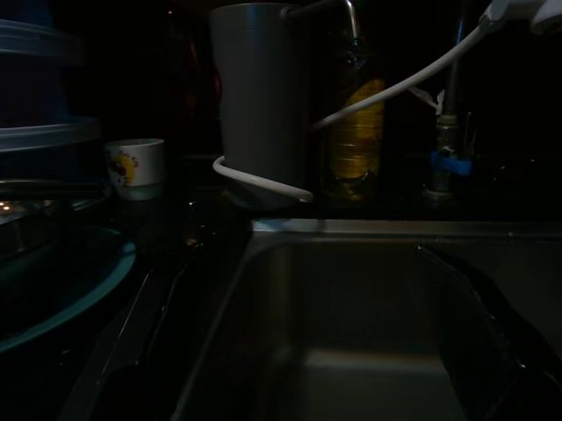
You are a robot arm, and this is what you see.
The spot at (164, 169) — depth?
From where the picture was taken, the spot at (164, 169) is about 52.3 centimeters away.
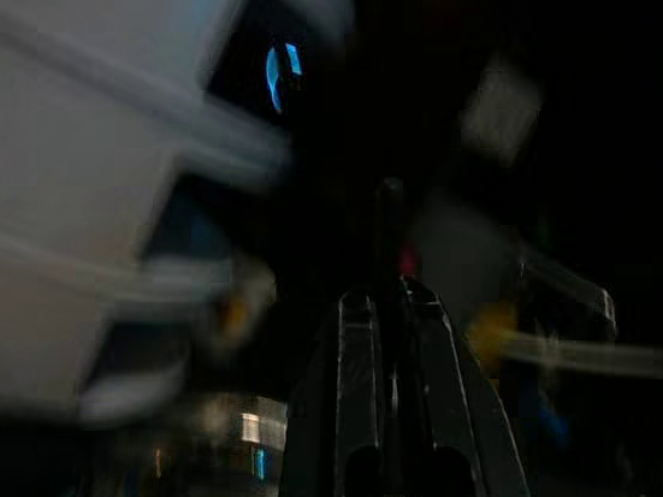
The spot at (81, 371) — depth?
From where the picture was taken, the spot at (81, 371) is about 31.3 centimeters away.
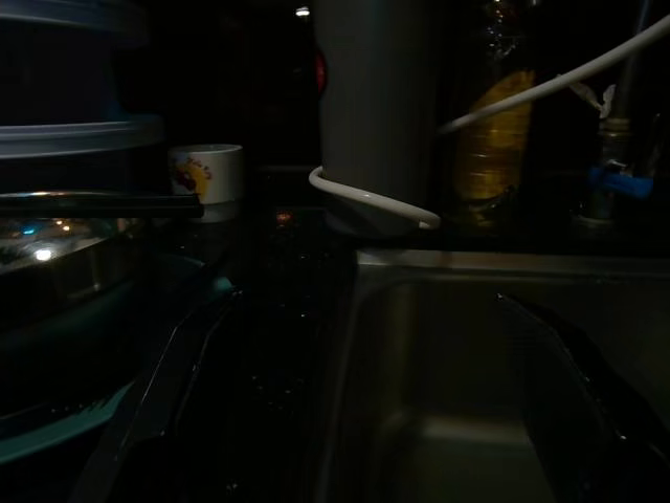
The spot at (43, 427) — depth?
From where the picture was taken, the spot at (43, 427) is about 17.2 centimeters away.
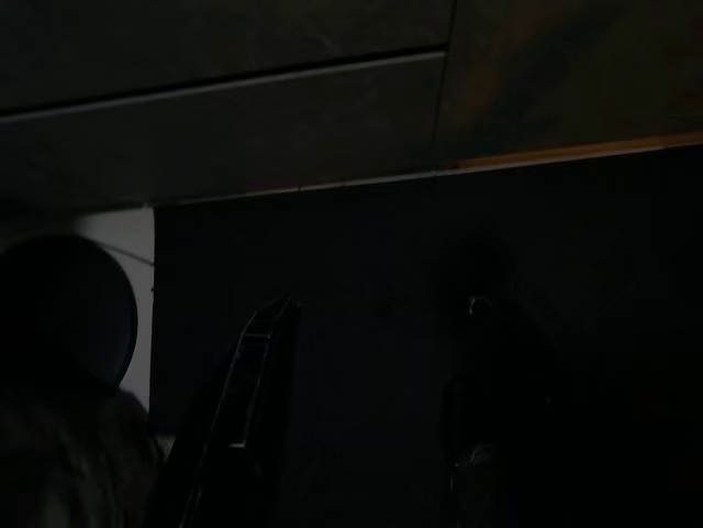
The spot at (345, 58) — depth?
From where the picture was taken, the spot at (345, 58) is about 35.3 centimeters away.
